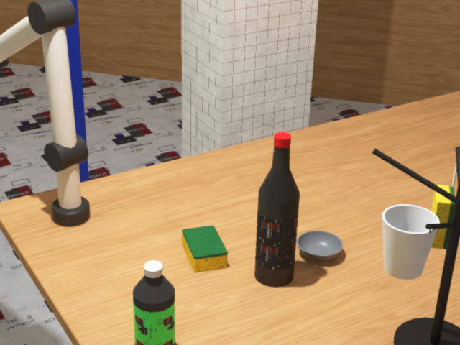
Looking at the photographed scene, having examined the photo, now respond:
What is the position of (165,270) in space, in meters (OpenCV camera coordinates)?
(-0.125, 0.191, 1.570)

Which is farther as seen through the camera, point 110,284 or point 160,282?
point 110,284

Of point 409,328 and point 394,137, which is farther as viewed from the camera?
point 394,137

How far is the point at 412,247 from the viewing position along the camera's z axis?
1219 millimetres

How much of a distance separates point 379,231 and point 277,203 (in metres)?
0.365

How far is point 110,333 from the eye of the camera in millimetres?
1399

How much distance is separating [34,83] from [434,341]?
10.540ft

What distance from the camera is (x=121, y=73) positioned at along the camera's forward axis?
4.300 metres

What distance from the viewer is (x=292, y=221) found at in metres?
1.472

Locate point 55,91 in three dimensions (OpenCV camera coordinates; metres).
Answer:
(-0.341, -0.158, 1.576)

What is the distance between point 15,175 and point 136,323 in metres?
2.111

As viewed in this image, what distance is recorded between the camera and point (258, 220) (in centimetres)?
149.1

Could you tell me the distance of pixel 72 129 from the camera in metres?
1.626

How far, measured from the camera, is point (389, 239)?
1.235 meters

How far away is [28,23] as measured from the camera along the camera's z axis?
5.129 feet

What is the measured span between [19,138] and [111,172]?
545 mm

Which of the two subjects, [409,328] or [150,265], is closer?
[150,265]
